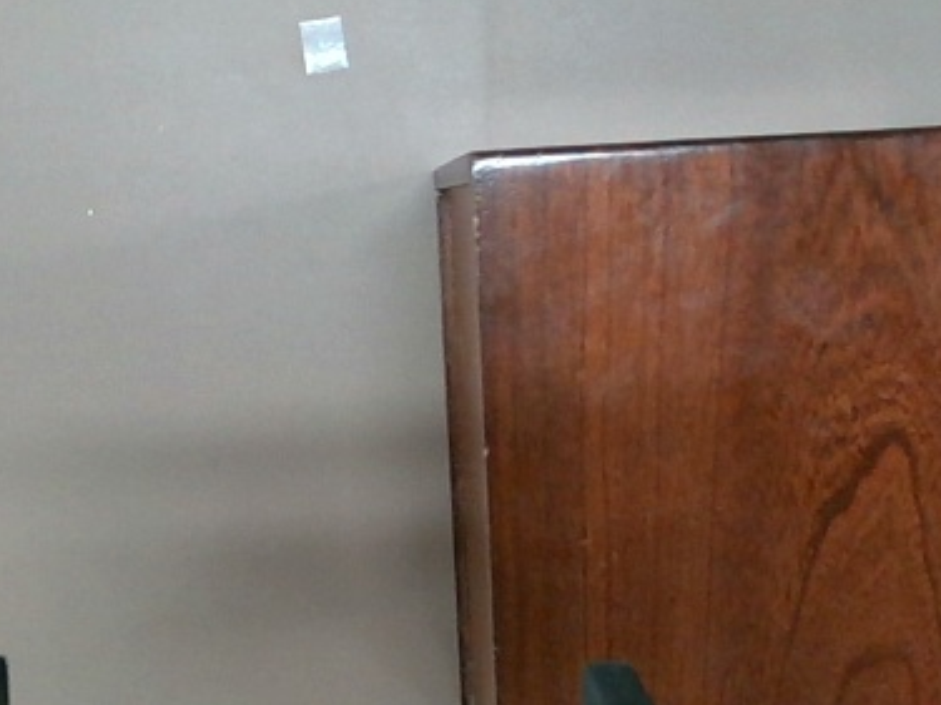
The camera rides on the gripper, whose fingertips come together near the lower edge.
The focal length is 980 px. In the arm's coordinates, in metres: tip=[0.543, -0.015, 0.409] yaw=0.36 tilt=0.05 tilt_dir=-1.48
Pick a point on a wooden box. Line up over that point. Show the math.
Wooden box: at (799, 400)
Spot straight below the gripper: (351, 327)
Offset right in the picture: about 0.173 m
Offset up in the picture: about 0.001 m
Picture right, in the arm's axes = (cos(yaw), sin(yaw)) = (cos(0.36), sin(0.36)) = (0.936, 0.352)
Picture up, in the arm's axes = (-sin(yaw), cos(yaw)) = (-0.352, 0.936)
Move = offset right * picture right + offset up * picture up = 0.173 * (0.936, 0.352) + 0.001 * (-0.352, 0.936) = (0.162, 0.062) m
New position = tip + move = (0.543, -0.015) + (0.162, 0.062) = (0.705, 0.047) m
Length of the move = sqrt(0.162^2 + 0.062^2) = 0.173 m
Lined up to begin with (within 0.02 m)? 0.173 >= 0.02, so no
